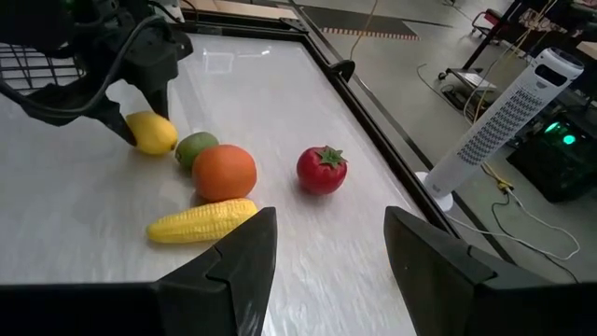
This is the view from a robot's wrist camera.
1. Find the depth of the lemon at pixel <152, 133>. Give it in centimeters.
Approximately 36.5 centimeters.
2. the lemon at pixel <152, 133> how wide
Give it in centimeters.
Approximately 4.7 centimeters.
